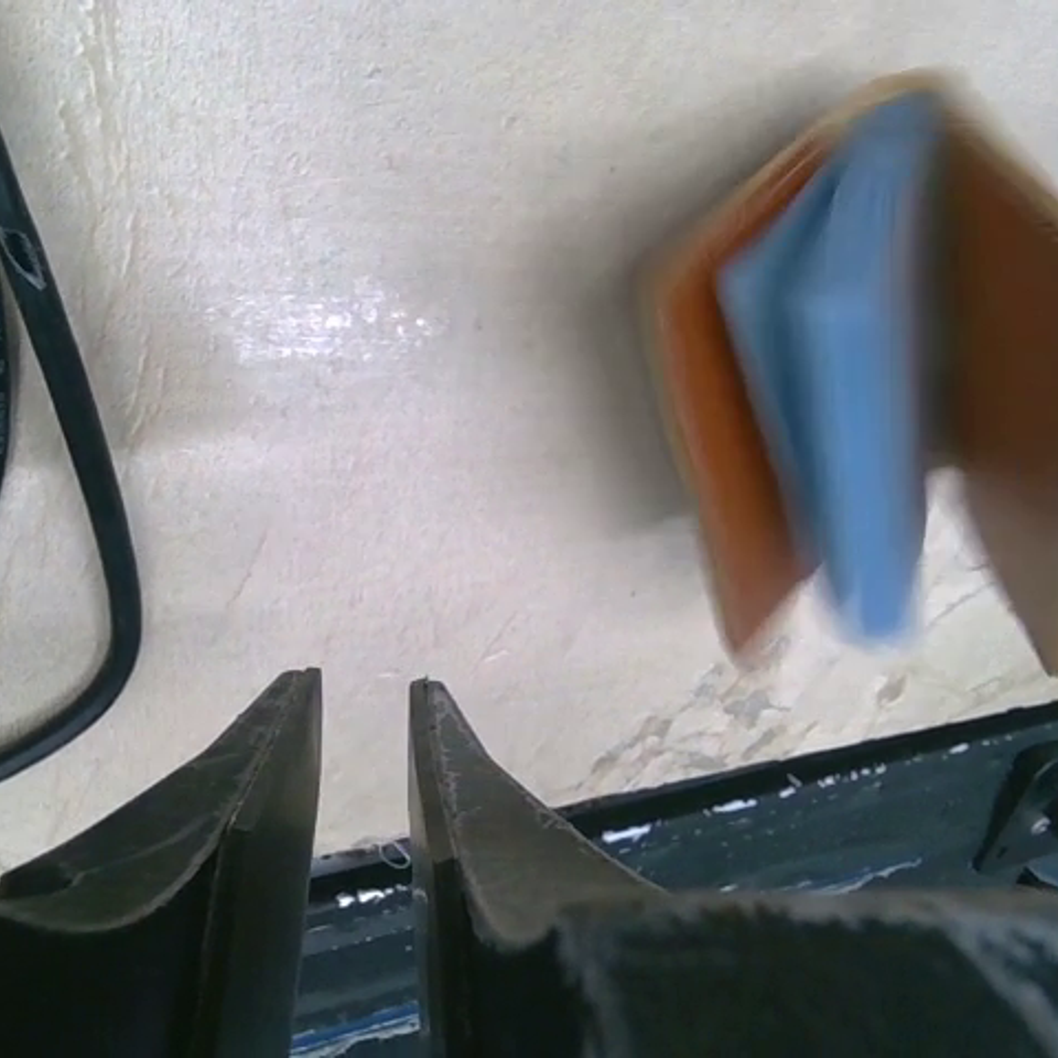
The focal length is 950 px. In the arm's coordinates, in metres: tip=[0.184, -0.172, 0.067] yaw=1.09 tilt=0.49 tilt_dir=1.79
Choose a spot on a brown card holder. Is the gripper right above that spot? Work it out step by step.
Brown card holder: pixel (1039, 285)
Where the gripper would land: (261, 512)
Offset right in the image: about 0.112 m
Offset up in the image: about 0.056 m
Image right, in the arm's axes = (cos(yaw), sin(yaw)) = (cos(1.09), sin(1.09)) = (0.462, 0.887)
Image up, in the arm's axes = (-sin(yaw), cos(yaw)) = (-0.887, 0.462)
Move = offset right * image right + offset up * image up = 0.112 * (0.462, 0.887) + 0.056 * (-0.887, 0.462) = (0.002, 0.125) m
New position = tip + move = (0.184, -0.172) + (0.002, 0.125) = (0.186, -0.047) m
Length of the move = sqrt(0.002^2 + 0.125^2) = 0.125 m
Lined up (within 0.02 m)? 0.125 >= 0.02, so no
